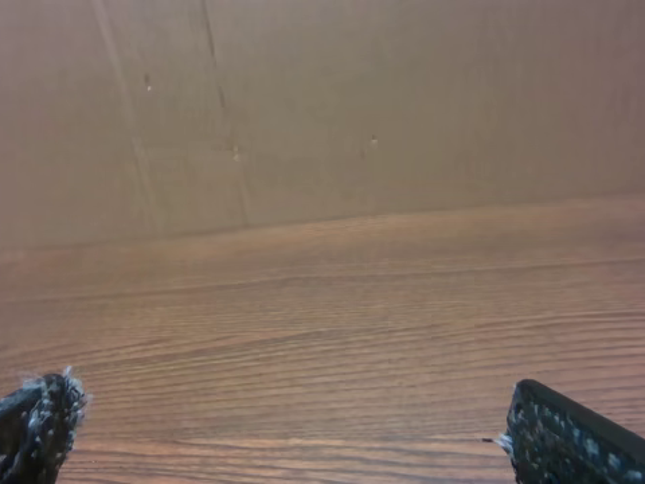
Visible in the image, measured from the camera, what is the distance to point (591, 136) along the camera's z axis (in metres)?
0.58

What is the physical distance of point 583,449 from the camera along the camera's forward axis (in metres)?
0.08

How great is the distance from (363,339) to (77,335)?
30.8 centimetres

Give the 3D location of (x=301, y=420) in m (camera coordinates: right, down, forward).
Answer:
(-0.016, 0.132, 0.323)

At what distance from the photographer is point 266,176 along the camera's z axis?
0.62 m

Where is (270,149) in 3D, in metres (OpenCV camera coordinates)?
(-0.073, -0.129, 0.608)

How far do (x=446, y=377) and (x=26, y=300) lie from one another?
1.710ft

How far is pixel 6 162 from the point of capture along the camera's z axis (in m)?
0.64

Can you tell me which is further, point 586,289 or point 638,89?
point 638,89

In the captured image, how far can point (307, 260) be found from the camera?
1.791 feet

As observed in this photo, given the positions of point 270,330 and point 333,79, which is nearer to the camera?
point 270,330

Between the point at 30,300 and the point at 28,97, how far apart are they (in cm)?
28.9

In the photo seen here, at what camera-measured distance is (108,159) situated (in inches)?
24.62

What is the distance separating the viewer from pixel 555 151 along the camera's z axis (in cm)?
59.0

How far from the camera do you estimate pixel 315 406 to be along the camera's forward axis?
0.33m

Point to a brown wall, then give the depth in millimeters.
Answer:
(303, 109), 583 millimeters

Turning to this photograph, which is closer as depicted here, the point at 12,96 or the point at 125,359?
the point at 125,359

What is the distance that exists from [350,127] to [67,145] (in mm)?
414
